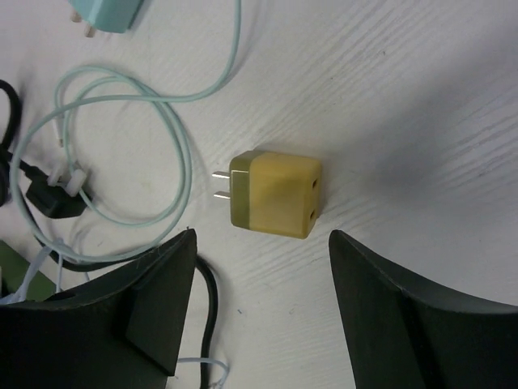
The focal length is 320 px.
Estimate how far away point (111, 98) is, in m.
0.194
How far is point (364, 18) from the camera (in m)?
0.141
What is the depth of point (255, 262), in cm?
21.5
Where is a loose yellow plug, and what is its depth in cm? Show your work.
Position in the image: (279, 194)
Edges: (229, 186), (320, 200)
Apparent size = sqrt((320 - 229)**2 + (200 - 186)**2) = 92 px
Physical size ~ 4.9 cm
Distance from the camera = focal length * physical size / apparent size = 320 * 4.9 / 92 = 17.0 cm
